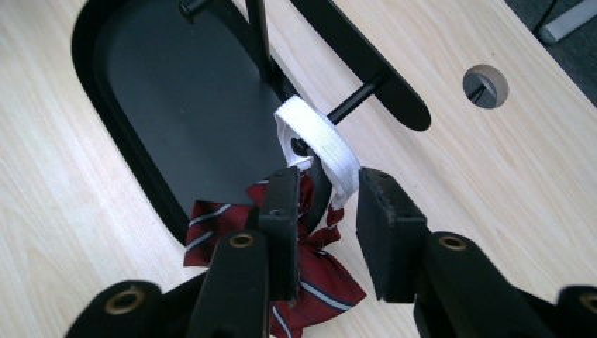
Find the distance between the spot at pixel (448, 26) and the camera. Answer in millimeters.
330 mm

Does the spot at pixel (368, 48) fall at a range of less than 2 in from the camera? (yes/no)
no

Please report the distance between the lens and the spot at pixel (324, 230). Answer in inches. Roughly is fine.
9 in

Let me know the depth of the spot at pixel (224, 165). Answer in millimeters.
289 mm

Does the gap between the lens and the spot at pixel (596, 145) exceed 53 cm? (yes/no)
no

